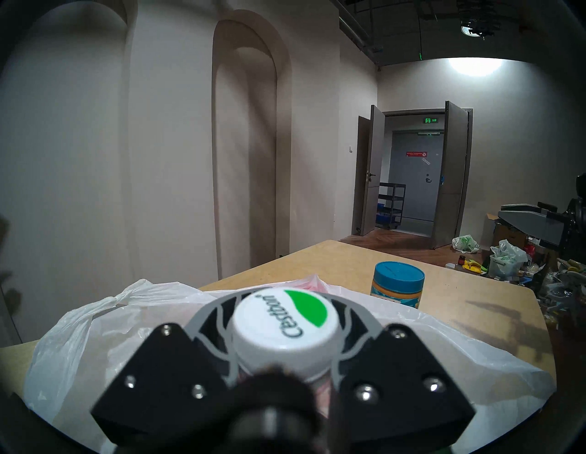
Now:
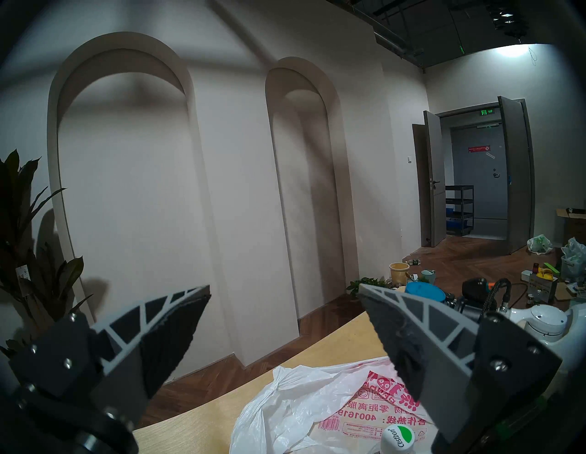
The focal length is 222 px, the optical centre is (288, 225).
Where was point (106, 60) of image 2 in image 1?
out of view
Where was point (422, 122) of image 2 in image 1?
[368, 116]
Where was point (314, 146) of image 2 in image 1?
[258, 109]
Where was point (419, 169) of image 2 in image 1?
[358, 161]
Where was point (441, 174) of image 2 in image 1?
[378, 170]
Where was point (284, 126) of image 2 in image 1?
[229, 81]
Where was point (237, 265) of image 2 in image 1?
[151, 218]
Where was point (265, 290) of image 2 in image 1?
[184, 252]
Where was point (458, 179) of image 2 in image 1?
[392, 179]
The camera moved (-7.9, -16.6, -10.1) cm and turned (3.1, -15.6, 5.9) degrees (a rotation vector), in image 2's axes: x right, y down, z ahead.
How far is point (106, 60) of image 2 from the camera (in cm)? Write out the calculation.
Same point in image 1: out of view, so can't triangulate
Estimated depth ≈ 104.2 cm
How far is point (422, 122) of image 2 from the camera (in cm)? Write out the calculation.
Same point in image 1: (368, 116)
Lens distortion: too large to triangulate
Estimated depth ≈ 355.5 cm
